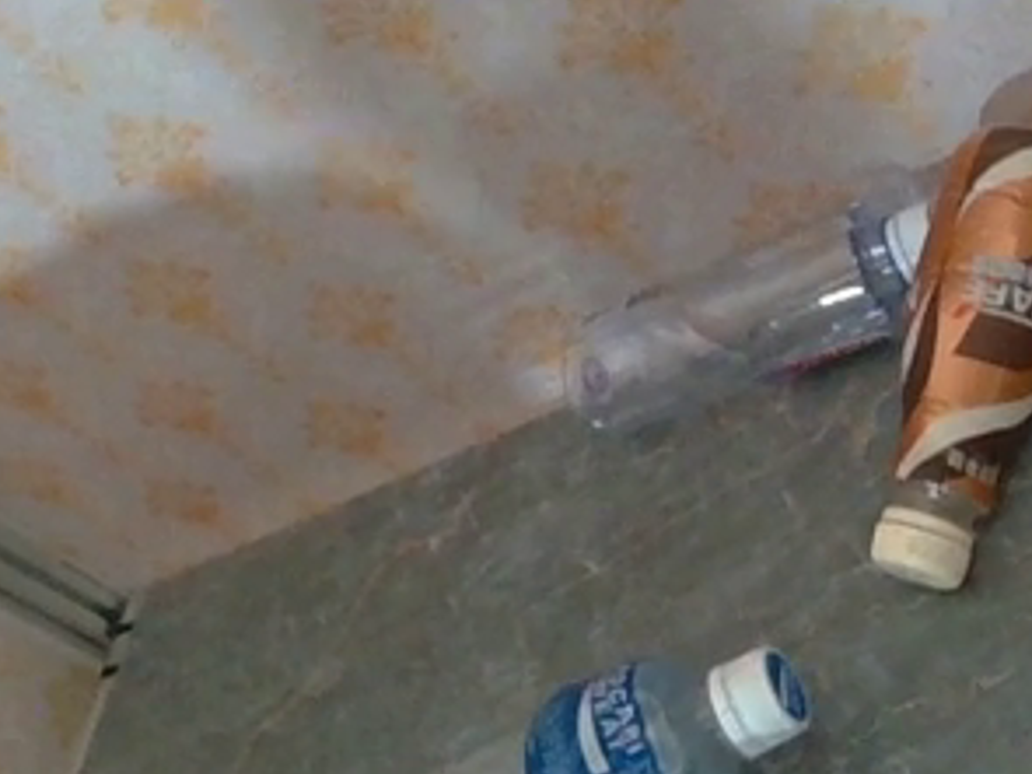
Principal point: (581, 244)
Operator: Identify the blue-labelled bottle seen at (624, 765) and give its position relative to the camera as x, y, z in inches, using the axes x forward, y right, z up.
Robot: (17.6, 0.6, -6.7)
